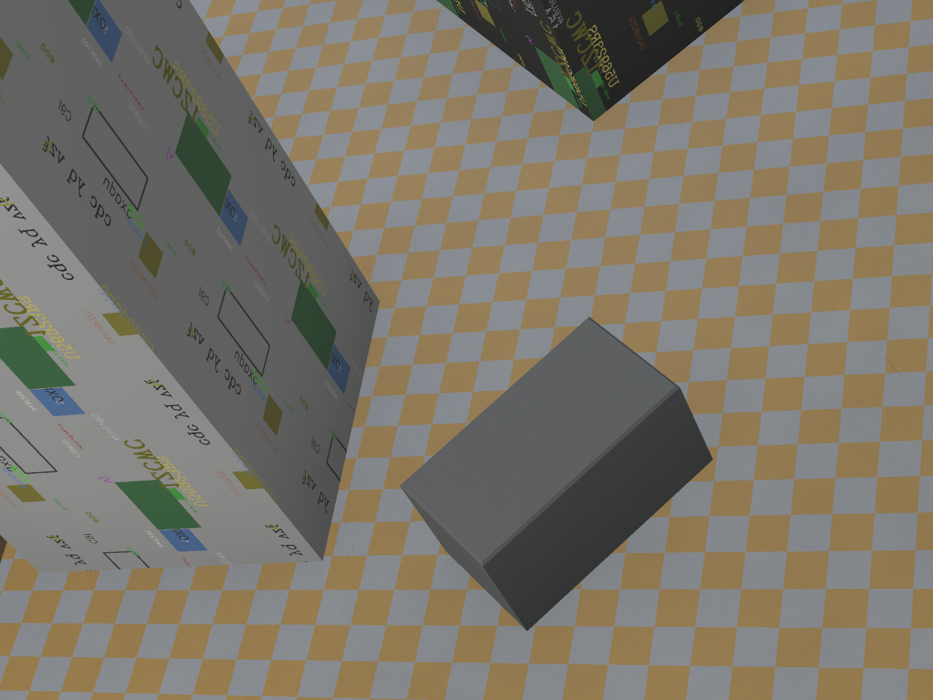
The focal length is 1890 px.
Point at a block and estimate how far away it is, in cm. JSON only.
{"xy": [559, 471], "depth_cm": 36.9}
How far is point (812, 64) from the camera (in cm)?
44.8
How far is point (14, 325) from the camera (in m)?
0.352
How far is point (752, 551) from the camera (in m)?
0.377
